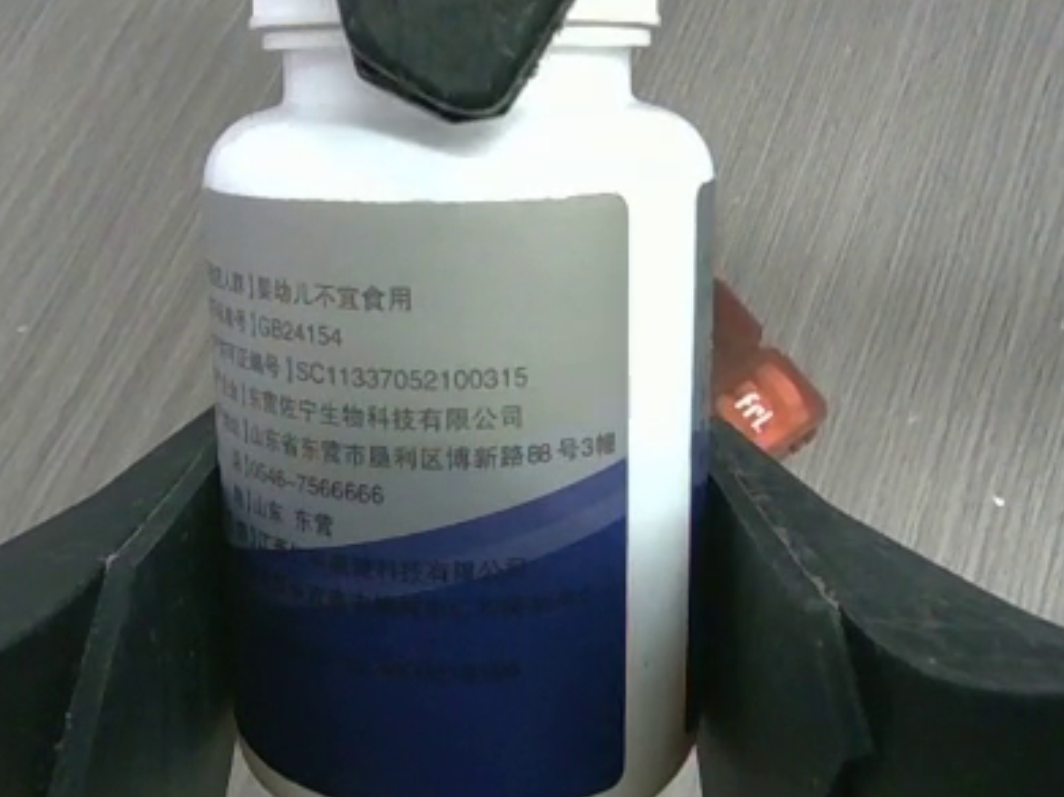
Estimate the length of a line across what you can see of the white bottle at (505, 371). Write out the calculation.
Physical span ≈ 4.6 cm
Opposite edges: (215, 366), (705, 376)
Span in pixels = √((705 - 215)² + (376 - 366)²) = 490 px
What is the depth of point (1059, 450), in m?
0.35
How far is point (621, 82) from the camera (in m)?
0.11
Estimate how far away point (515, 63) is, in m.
0.09
